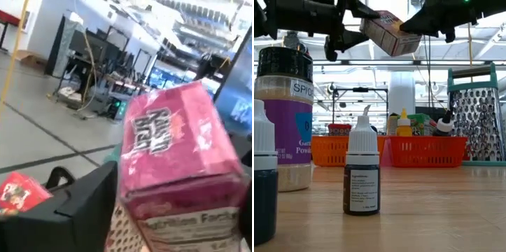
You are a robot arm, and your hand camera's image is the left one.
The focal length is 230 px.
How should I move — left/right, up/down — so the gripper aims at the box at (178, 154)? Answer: Right 0.1cm and up 1.7cm
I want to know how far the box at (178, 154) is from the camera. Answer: 8.4cm
